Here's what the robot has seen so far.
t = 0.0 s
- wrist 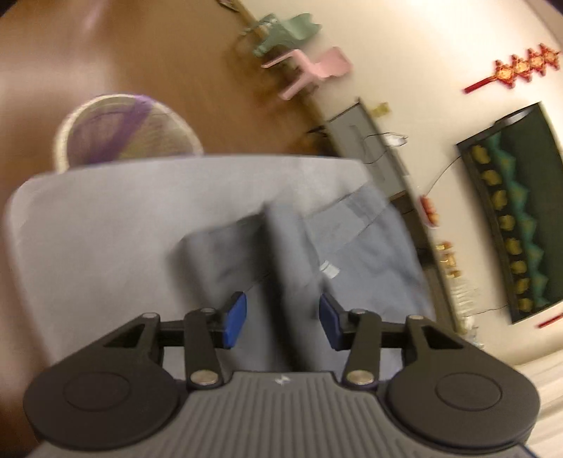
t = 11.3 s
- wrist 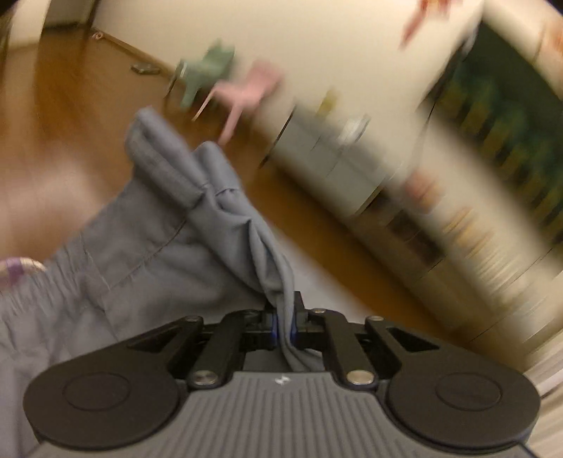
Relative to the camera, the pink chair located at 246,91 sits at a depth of five feet.
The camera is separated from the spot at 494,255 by four feet.
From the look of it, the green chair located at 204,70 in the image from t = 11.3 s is five feet from the camera.
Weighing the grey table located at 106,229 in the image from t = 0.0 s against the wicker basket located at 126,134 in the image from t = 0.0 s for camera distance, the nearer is the grey table.
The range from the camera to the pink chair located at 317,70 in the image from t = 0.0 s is five feet.
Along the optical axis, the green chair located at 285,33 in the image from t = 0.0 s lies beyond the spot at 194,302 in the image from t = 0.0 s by five feet.
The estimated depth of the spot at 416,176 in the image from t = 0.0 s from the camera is five feet.
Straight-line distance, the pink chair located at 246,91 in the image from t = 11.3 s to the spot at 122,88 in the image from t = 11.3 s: three feet.
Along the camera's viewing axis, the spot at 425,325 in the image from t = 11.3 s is four feet out.
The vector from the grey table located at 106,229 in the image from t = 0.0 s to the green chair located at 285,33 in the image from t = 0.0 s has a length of seven feet.
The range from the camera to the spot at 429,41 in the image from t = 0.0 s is four feet.
